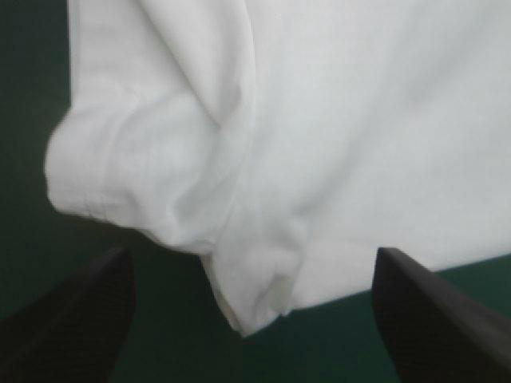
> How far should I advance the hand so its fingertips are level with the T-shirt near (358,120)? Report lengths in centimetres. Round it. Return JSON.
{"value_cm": 6}
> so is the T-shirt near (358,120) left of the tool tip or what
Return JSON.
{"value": false}
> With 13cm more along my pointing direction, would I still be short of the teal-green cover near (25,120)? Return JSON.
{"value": false}
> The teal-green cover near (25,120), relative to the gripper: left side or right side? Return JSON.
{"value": "left"}
